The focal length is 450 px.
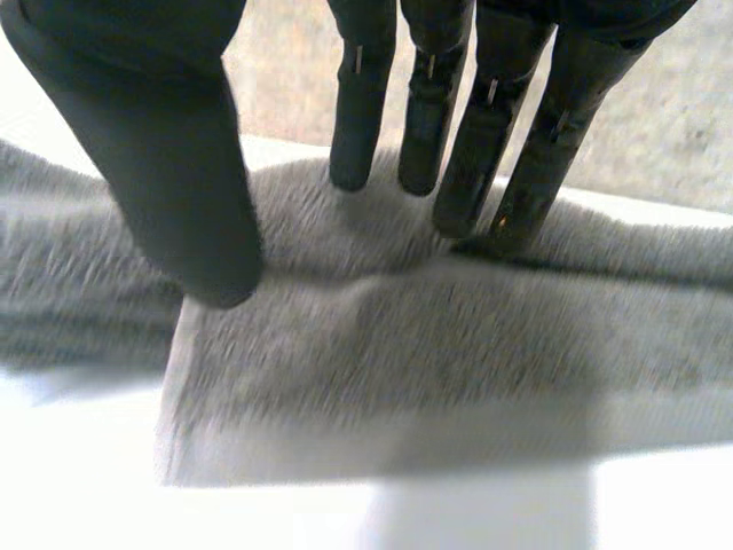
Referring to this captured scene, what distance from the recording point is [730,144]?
0.452 meters

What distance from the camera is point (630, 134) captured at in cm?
49.3

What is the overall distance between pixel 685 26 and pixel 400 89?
1.037 ft

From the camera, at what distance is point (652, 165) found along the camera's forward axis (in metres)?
0.492

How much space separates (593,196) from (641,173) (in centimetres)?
5.3

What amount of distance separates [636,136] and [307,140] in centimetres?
45.5

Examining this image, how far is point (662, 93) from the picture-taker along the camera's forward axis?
467 mm

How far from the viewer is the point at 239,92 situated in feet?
2.490

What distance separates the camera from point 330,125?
687 mm

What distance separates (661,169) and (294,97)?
20.04 inches

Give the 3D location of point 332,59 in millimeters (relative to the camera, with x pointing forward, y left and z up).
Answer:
(649, 43, 306)

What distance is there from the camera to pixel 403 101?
24.11 inches

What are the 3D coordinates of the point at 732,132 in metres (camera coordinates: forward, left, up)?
(0.448, -0.371, 0.139)

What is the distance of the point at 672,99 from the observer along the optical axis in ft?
1.521

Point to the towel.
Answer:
(401, 345)
